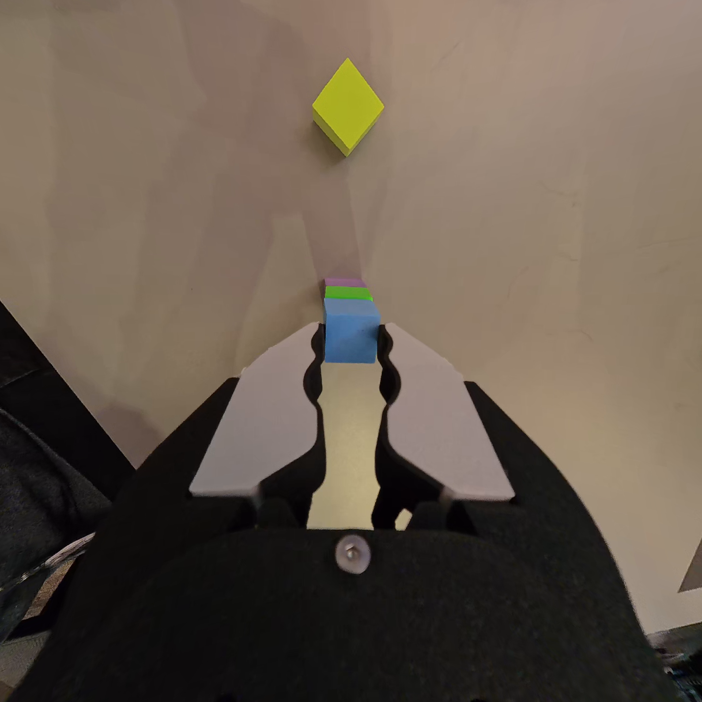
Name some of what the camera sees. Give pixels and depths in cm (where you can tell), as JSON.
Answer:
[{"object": "purple cube", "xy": [344, 282]}, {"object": "light blue foam cube", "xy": [351, 336], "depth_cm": 13.8}, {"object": "yellow-green cube", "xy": [347, 104], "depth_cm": 14.2}, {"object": "table", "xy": [532, 227], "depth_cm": 19.7}]

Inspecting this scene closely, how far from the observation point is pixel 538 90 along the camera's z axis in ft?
0.55

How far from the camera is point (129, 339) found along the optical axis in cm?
20.6

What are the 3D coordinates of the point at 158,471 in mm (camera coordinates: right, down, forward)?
(-43, 27, 65)

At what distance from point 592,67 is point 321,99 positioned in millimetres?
155

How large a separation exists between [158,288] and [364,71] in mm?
176

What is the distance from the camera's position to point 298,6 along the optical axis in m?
0.14

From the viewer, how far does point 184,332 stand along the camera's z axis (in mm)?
207

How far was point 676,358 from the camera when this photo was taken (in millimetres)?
252

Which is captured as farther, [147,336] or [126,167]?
[147,336]

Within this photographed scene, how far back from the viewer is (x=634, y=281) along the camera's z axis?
0.719 ft

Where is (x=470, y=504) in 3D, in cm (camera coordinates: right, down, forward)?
(2.5, 3.2, 6.1)

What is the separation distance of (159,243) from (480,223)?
8.07 inches

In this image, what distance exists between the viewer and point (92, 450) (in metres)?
0.28

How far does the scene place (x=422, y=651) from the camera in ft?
0.13

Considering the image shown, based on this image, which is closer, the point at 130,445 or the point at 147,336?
the point at 147,336

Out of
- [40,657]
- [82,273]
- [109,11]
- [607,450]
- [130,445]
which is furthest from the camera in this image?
[607,450]
